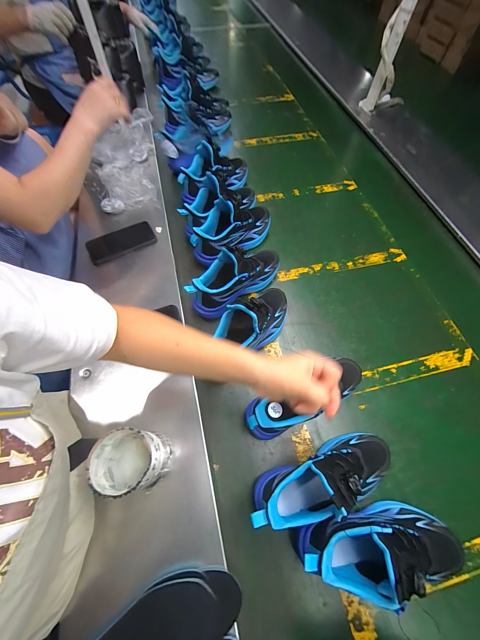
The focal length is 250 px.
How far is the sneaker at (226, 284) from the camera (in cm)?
56.9
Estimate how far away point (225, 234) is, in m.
0.594
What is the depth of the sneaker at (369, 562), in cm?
35.4
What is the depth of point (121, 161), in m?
0.672
